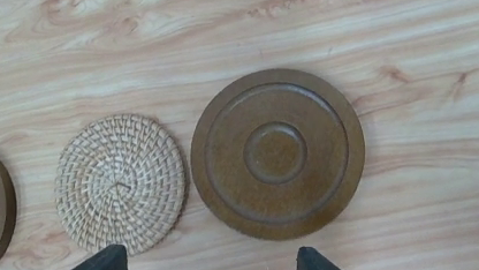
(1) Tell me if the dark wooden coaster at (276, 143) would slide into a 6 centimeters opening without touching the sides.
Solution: no
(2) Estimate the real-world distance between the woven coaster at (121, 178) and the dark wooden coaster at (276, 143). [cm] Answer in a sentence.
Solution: Taking depth into account, the woven coaster at (121, 178) and the dark wooden coaster at (276, 143) are 10.9 centimeters apart.
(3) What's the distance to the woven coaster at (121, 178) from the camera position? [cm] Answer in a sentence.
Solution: The camera depth at the woven coaster at (121, 178) is 30.8 centimeters.
